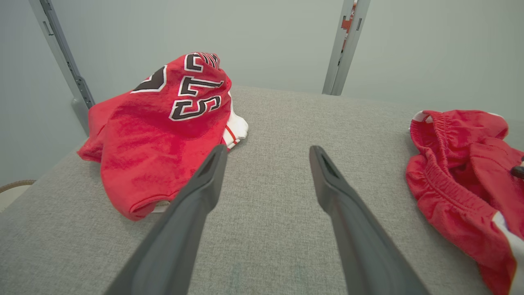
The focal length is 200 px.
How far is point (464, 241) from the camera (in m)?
0.149
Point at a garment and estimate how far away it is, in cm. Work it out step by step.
Pixel: (159, 126)
Opposite edges: (100, 172), (230, 94)
Span in the image = sqrt((230 - 100)**2 + (172 - 94)**2) = 152 px
Real span ~ 17.0 cm
Depth = focal length * real span / span in the image = 200 * 17.0 / 152 = 22.4 cm
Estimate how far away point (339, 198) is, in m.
0.072
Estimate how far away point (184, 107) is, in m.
0.217
